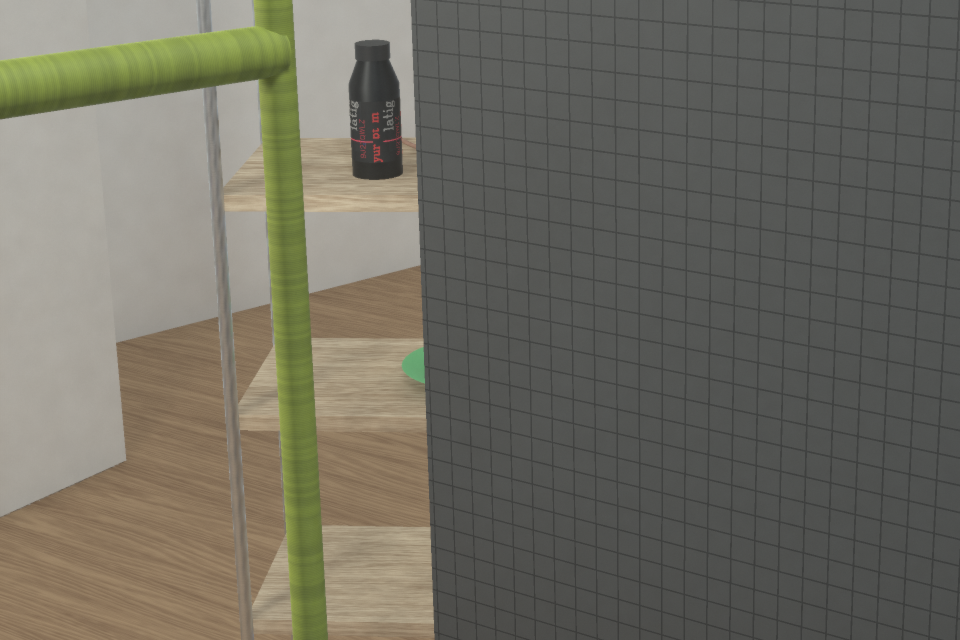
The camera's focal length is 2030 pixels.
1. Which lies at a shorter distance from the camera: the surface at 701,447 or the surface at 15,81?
The surface at 15,81 is the nearer one.
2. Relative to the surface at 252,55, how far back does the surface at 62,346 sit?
Close to 2.611 m.
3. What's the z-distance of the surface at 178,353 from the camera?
Estimated at 3.771 m.
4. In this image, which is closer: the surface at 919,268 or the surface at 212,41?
That's the surface at 212,41.
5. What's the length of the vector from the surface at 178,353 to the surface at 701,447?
Straight line: 3.053 m.
